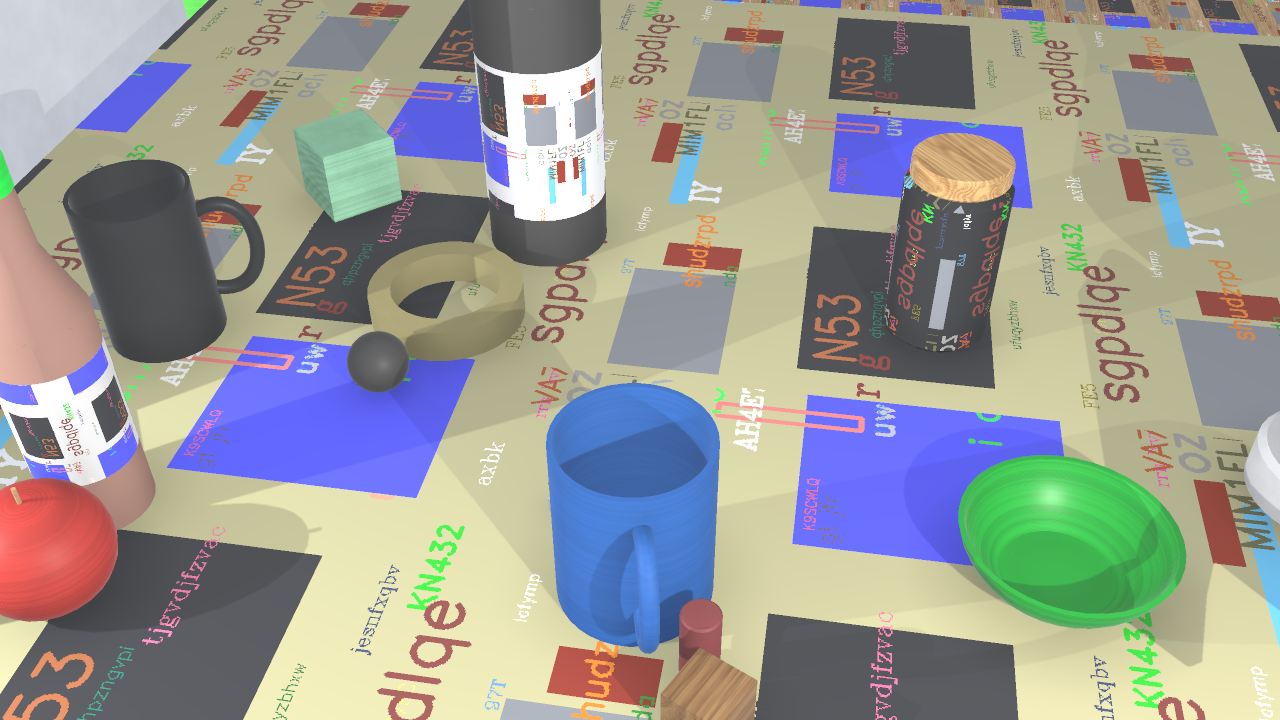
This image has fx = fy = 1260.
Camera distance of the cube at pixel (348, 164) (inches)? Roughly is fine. 38 inches
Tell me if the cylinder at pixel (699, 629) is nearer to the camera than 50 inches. yes
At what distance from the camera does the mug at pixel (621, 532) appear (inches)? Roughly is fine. 24 inches
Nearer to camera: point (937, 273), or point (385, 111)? point (937, 273)
